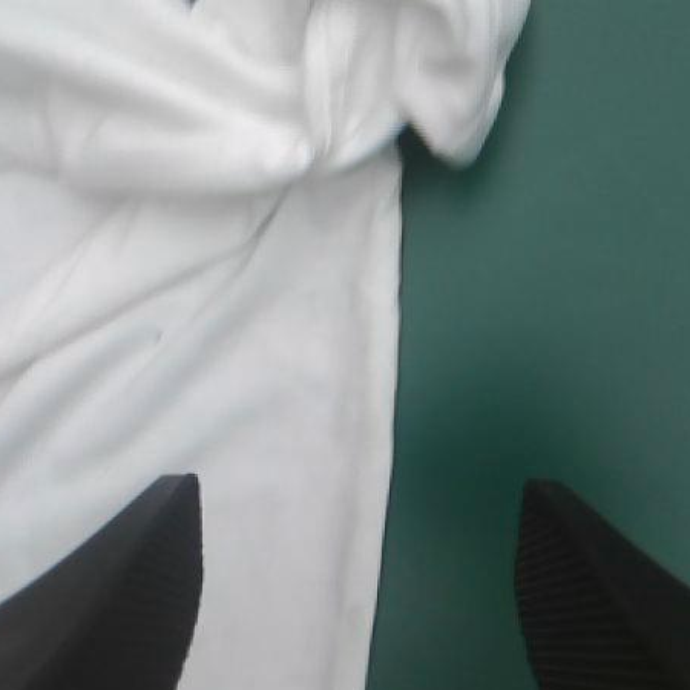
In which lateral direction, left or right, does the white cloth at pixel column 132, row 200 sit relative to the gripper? Hmm, left.
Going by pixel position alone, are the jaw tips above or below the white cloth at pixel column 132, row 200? In the photo, the jaw tips are below the white cloth at pixel column 132, row 200.
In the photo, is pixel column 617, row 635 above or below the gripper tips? In the photo, pixel column 617, row 635 is below the gripper tips.
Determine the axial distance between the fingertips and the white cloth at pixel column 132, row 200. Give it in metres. Approx. 0.148 metres.
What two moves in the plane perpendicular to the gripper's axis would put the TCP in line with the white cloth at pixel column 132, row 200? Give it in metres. Shift 0.074 metres left and 0.025 metres up.
